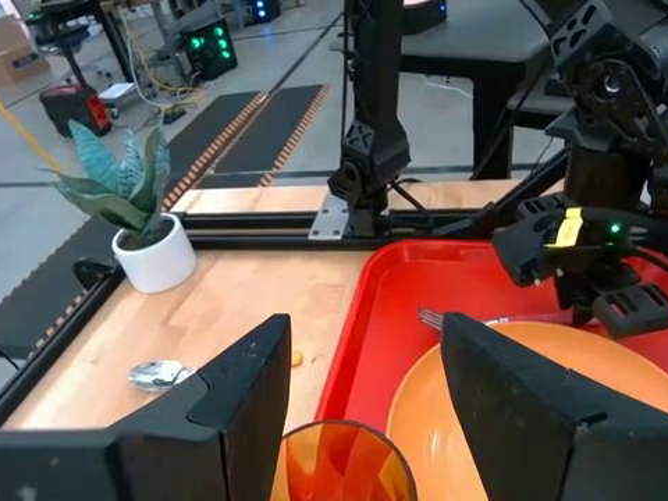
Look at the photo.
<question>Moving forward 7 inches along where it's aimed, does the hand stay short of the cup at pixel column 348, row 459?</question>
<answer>No</answer>
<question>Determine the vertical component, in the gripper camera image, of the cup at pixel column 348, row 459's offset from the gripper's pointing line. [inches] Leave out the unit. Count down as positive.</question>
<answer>5.7</answer>
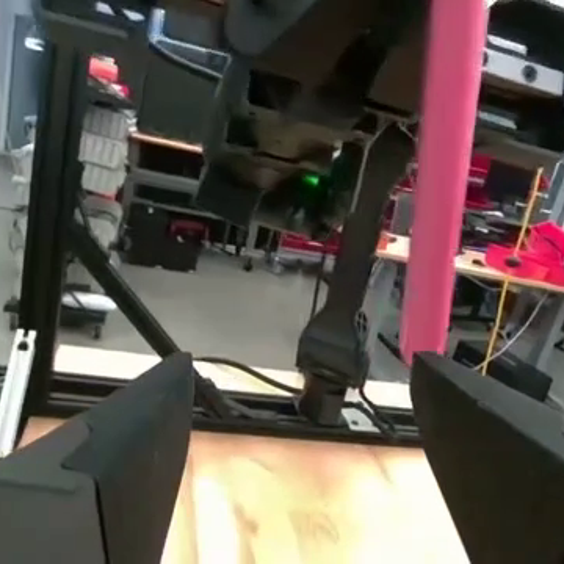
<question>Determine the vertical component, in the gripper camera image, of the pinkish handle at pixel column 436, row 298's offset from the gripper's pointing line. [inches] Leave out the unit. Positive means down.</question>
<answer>-0.5</answer>
